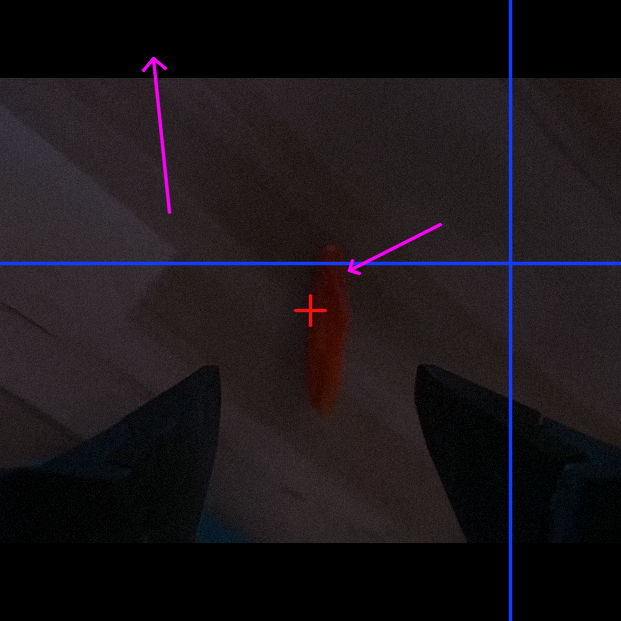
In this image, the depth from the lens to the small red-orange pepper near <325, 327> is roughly 0.137 meters.
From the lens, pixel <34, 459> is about 0.166 meters away.
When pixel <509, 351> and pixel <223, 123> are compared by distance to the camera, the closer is pixel <223, 123>.
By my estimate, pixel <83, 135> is 0.122 meters from the camera.
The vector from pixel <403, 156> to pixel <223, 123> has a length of 0.054 meters.
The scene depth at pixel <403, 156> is 0.127 meters.
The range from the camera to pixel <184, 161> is 0.126 meters.
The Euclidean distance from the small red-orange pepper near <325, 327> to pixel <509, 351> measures 0.067 meters.
